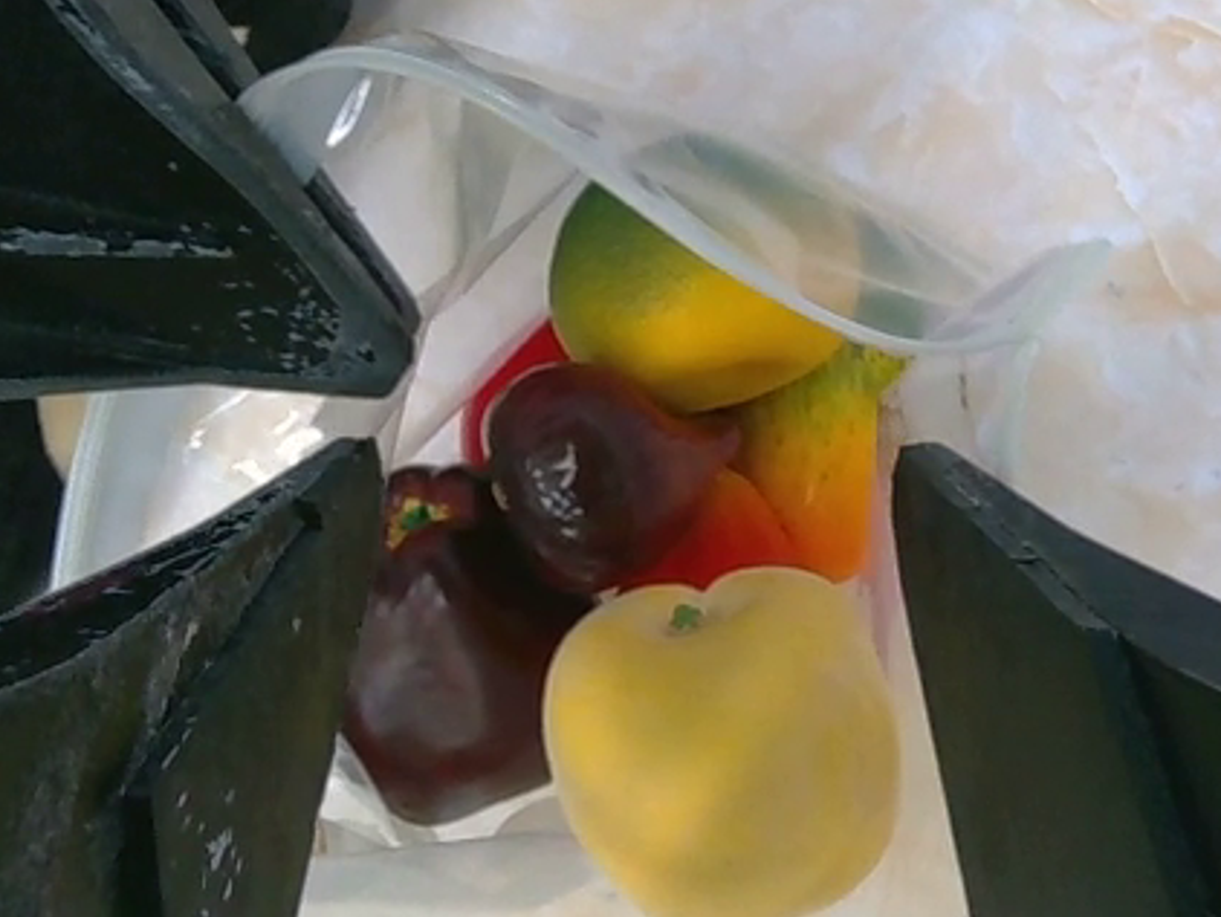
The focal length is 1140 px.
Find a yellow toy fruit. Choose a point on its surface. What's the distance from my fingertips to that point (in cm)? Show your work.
Where the fingertips would meet: pixel (639, 461), depth ≈ 14.9 cm
Yellow toy fruit: pixel (721, 733), depth ≈ 17.9 cm
Ahead = object depth - fingertip depth = 17.9 - 14.9 = 3.0 cm
Right of the fingertips ≈ 1.2 cm
Down from the fingertips ≈ 4.7 cm
Distance = √(ahead² + right² + down²) = √(3.0² + 1.2² + 4.7²) = 5.7 cm
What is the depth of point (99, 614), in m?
0.09
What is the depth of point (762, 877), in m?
0.18
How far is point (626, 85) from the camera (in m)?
0.41
